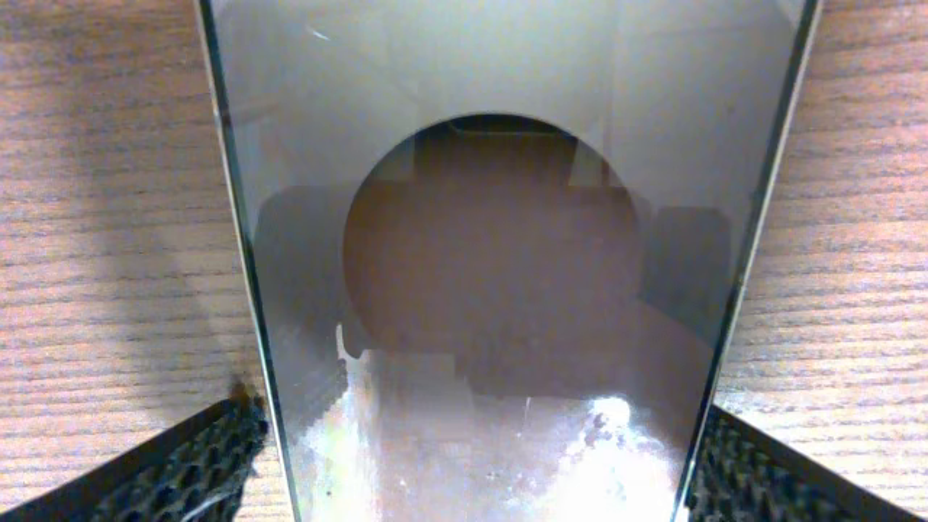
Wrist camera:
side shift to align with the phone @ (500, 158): 6mm right.
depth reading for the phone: 68mm.
